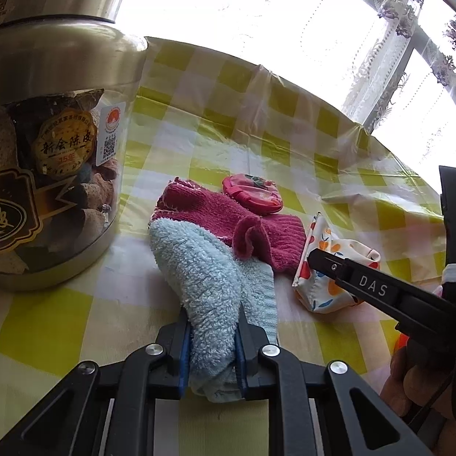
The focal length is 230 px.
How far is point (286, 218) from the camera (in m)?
0.226
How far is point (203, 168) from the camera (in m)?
0.282
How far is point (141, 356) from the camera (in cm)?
7.4
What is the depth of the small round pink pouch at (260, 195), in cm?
25.2
